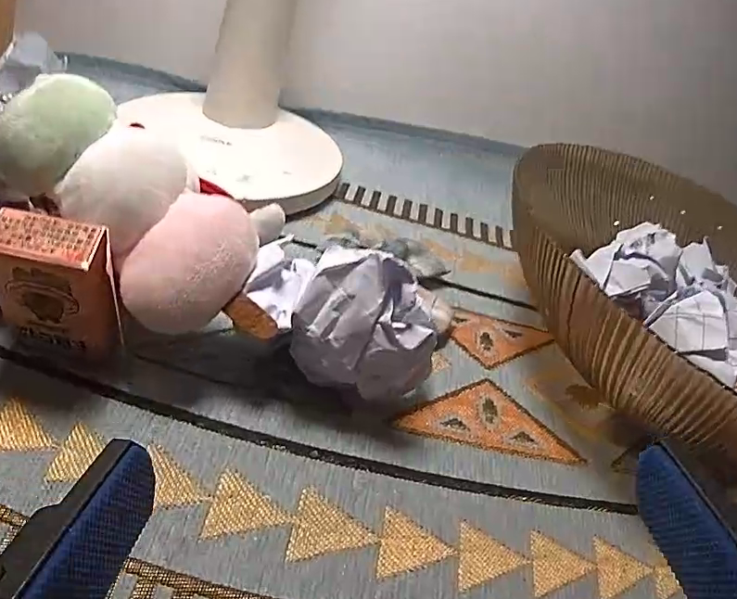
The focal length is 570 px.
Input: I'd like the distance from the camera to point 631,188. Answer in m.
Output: It's about 0.35m away.
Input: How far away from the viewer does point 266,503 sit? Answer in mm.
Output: The camera is 168mm from point 266,503.
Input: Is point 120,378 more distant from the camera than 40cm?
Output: no
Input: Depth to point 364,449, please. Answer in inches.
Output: I'd say 8in.
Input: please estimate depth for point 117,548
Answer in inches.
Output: The camera is 4in from point 117,548.
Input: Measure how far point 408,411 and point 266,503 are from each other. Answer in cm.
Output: About 7cm apart.
